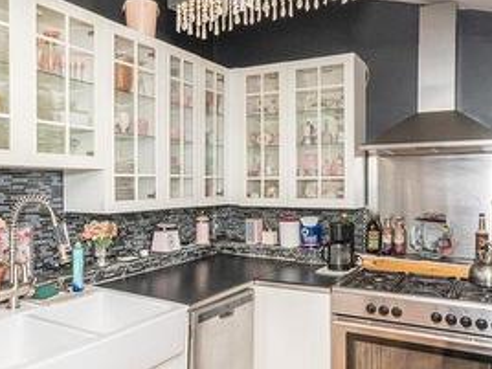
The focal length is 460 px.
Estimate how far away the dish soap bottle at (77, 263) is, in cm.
217.0
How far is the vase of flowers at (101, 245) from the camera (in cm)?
241.9
